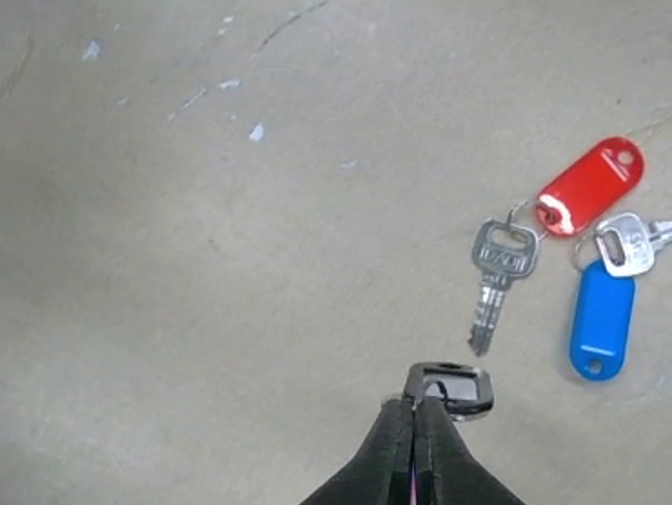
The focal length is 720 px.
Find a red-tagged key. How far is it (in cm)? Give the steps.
Pixel: (611, 168)
Endpoints: (543, 226), (636, 148)
Size in the image = √((636 − 543)² + (226 − 148)²) = 121 px
Physical size ≈ 4.8 cm
Depth = focal length × physical size / size in the image = 720 × 4.8 / 121 = 28.6 cm
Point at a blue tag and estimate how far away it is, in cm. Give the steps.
Pixel: (607, 298)
Endpoints: (591, 380), (610, 275)
Size in the image = √((610 − 591)² + (380 − 275)²) = 107 px
Physical size ≈ 4.2 cm
Depth = focal length × physical size / size in the image = 720 × 4.2 / 107 = 28.3 cm
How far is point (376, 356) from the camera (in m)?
0.280
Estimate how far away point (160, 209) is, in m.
0.277
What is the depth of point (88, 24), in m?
0.274
